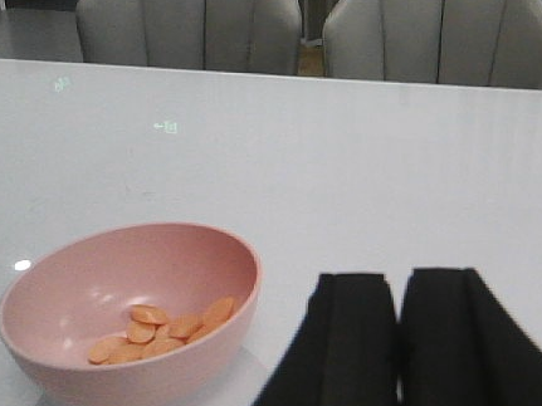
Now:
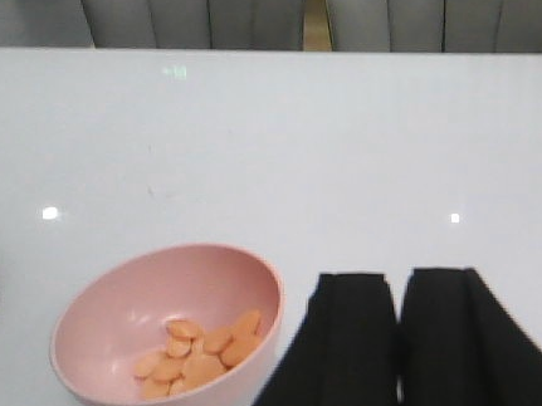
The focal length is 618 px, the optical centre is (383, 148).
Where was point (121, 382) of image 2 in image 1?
[73, 360]
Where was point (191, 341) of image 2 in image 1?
[156, 327]
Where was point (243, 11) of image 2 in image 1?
[238, 45]
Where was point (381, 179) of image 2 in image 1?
[371, 188]
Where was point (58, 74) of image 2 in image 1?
[44, 82]
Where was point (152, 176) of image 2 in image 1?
[131, 175]
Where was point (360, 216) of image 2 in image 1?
[347, 221]
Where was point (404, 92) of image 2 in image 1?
[397, 114]
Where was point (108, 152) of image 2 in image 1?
[87, 152]
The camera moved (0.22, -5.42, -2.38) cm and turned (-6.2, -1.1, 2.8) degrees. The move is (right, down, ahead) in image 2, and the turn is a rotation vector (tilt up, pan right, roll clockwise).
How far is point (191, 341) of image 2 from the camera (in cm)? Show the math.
In image 1: (156, 327)
Lens distortion: small
Corrected for the turn = (156, 327) rotated by (6.2, 1.1, -2.8) degrees = (182, 266)
Parallax in y = 266 - 341 = -75 px
Pixels from centre = 266 - 148 = 118 px
Depth = (focal length * move down - pixels from centre * move ahead) / parallax = (618 * (-5.42) - 118 * (-2.38)) / (-75) = (-3349.56 - (-280.84)) / (-75) = -3068.72 / (-75) = 40.9 cm
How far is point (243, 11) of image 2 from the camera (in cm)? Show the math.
In image 1: (238, 45)
Lens distortion: small
Corrected for the turn = (238, 45) rotated by (6.2, 1.1, -2.8) degrees = (241, -17)
Parallax in y = -17 - 11 = -28 px
Pixels from centre = -17 - 148 = -165 px
Depth = (focal length * move down - pixels from centre * move ahead) / parallax = (618 * (-5.42) - (-165) * (-2.38)) / (-28) = (-3349.56 - 392.7) / (-28) = -3742.26 / (-28) = 133.7 cm
